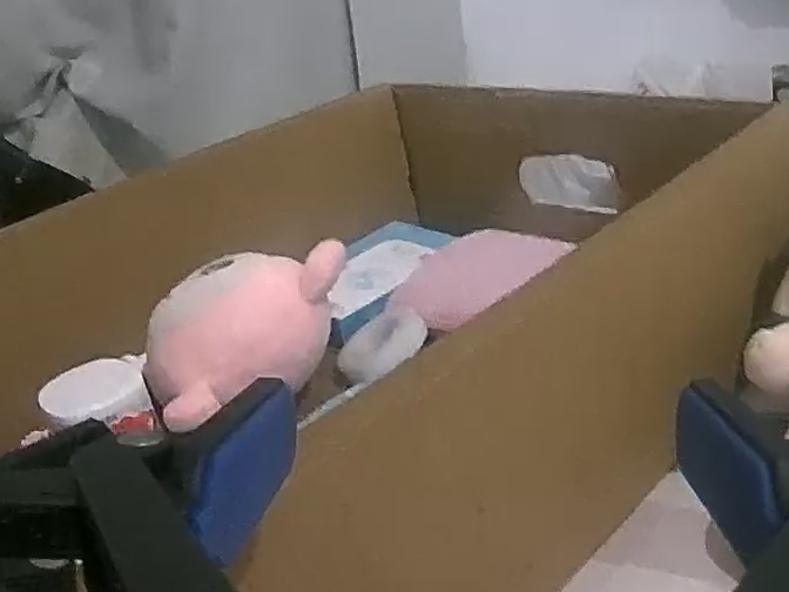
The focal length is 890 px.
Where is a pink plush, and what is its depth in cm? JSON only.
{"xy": [245, 316], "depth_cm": 31.7}
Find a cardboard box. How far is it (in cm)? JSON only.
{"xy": [442, 502], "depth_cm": 23.5}
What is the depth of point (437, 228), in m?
0.552
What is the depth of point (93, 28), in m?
1.552
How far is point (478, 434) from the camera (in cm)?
24.2
